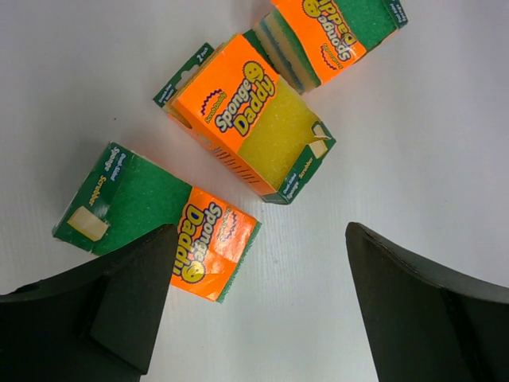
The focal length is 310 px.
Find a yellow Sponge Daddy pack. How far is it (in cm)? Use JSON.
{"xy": [235, 105], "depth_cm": 22.4}
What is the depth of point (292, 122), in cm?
24.4
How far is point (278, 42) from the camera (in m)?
0.253
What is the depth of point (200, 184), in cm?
26.5
